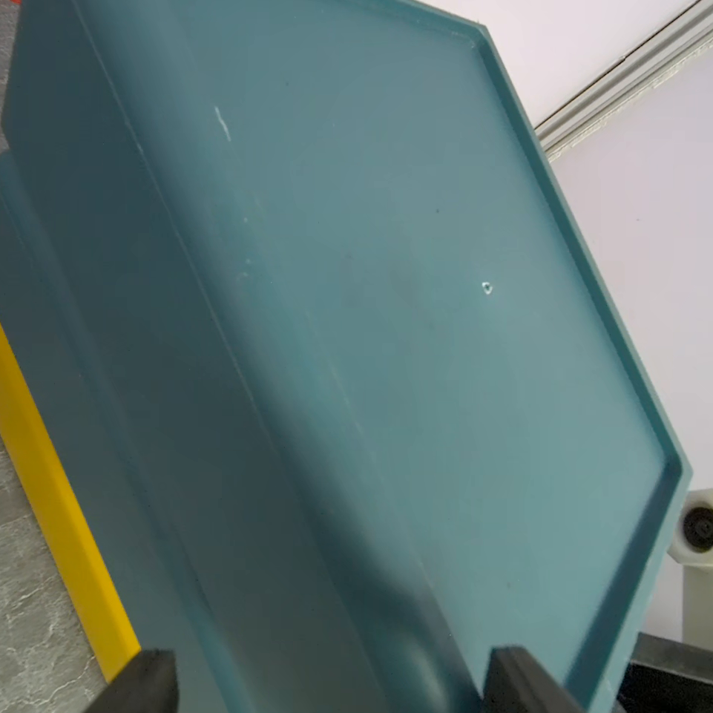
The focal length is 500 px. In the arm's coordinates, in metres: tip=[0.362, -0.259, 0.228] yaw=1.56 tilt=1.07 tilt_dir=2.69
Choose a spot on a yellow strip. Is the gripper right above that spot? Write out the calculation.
Yellow strip: at (106, 636)
Where the gripper would land: (323, 673)
Error right in the image ~ 0.012 m (measured in the arm's xy plane; from this camera angle, the point appears left of the landing spot)
Error up in the image ~ 0.009 m
Image right, in the arm's axes = (cos(yaw), sin(yaw)) = (cos(1.56), sin(1.56)) = (0.011, 1.000)
Image up, in the arm's axes = (-sin(yaw), cos(yaw)) = (-1.000, 0.011)
Move = error right * image right + error up * image up = 0.012 * (0.011, 1.000) + 0.009 * (-1.000, 0.011) = (-0.009, 0.012) m
New position = tip + move = (0.362, -0.259) + (-0.009, 0.012) = (0.353, -0.247) m
Length of the move = sqrt((-0.009)**2 + 0.012**2) = 0.015 m
Lined up (within 0.02 m)? 0.015 < 0.02, so yes
